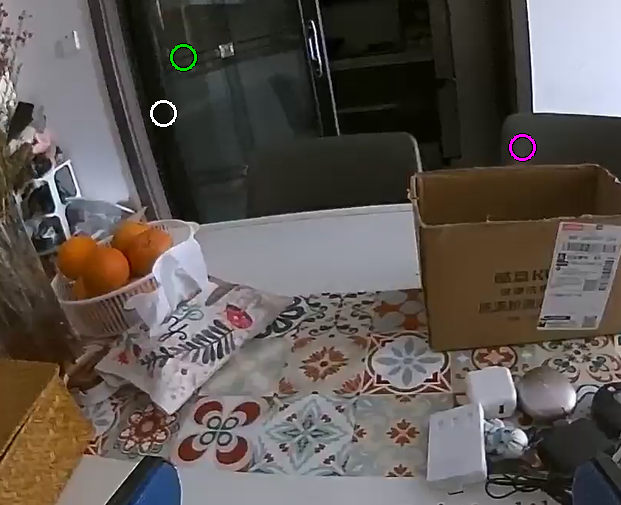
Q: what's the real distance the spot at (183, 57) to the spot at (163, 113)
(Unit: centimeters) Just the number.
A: 25
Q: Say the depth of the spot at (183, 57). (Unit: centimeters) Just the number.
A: 174
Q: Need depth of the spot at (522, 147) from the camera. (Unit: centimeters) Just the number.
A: 94
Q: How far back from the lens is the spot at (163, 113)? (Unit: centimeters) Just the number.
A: 187
